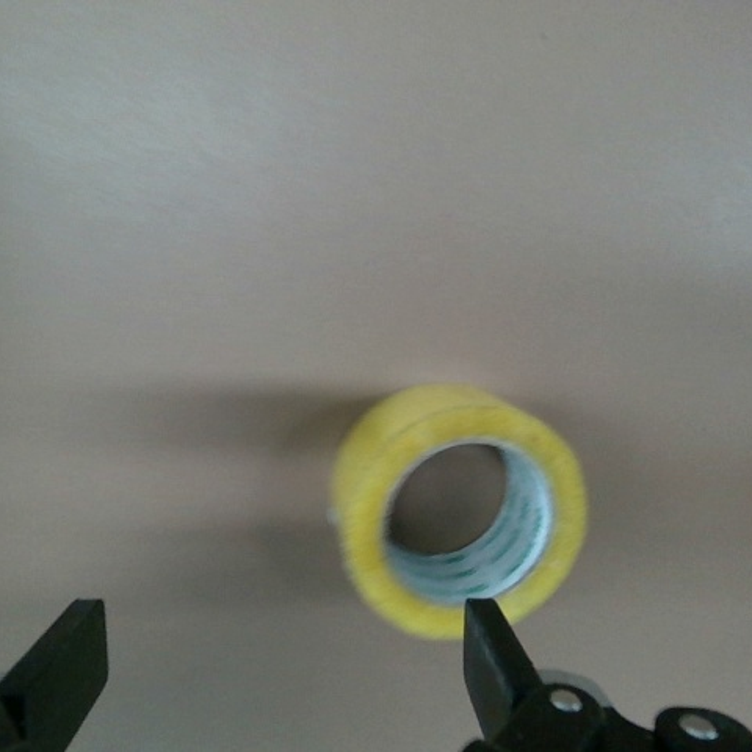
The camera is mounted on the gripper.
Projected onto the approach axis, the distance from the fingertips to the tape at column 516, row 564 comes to 11.3 centimetres.
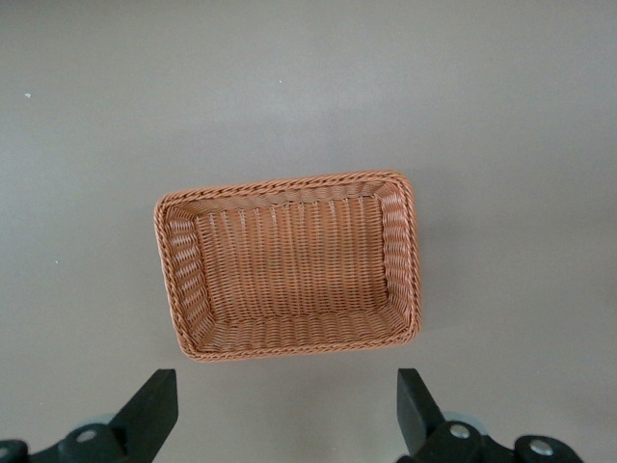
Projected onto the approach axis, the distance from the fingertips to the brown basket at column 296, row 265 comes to 39.6 centimetres.
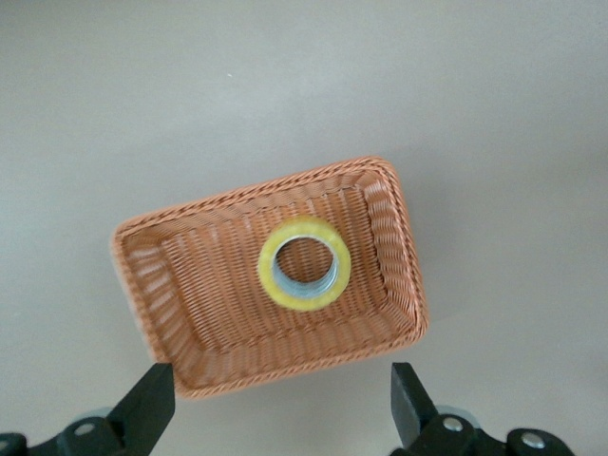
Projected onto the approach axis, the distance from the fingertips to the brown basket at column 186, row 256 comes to 32.3 centimetres.
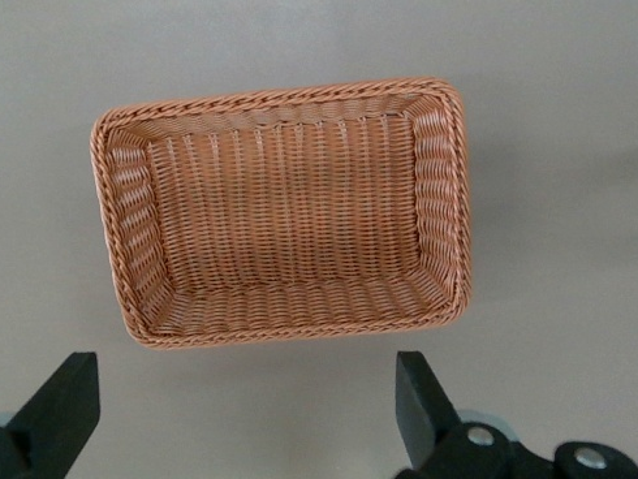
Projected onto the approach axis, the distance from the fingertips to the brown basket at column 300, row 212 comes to 36.7 centimetres.
